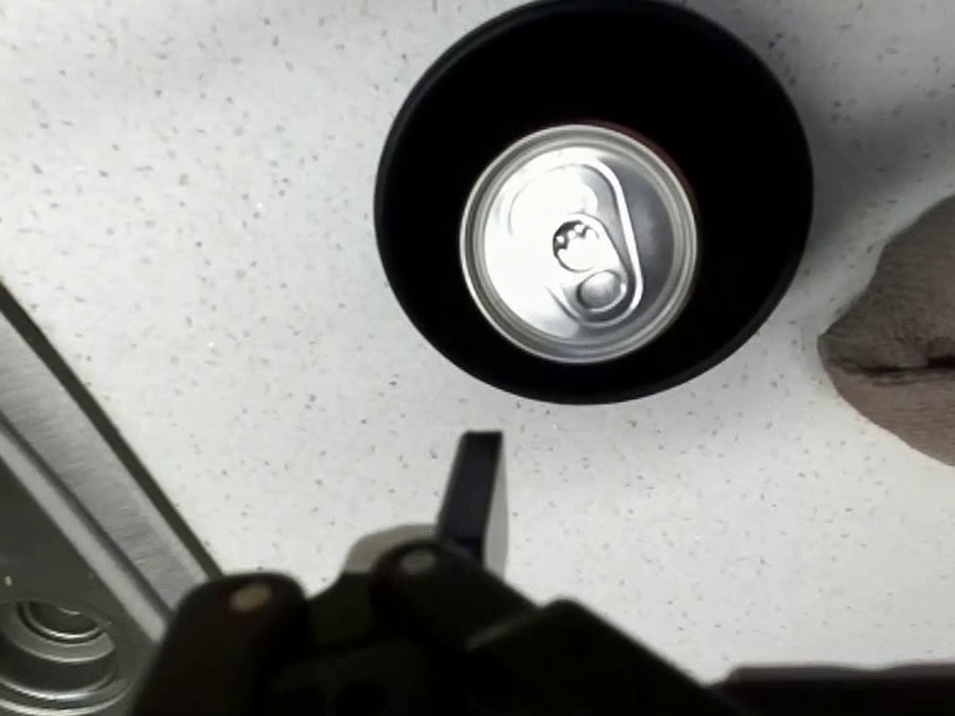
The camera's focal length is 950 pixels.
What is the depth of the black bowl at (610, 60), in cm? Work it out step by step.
Actual size: about 12.8 cm
Edges: (376, 197), (810, 197)
Size in the image = 810 - 376 = 434 px
Distance = focal length * actual size / size in the image = 950 * 12.8 / 434 = 28.0 cm
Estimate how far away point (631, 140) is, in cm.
27.1
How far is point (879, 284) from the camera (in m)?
0.326
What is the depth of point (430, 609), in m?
0.107
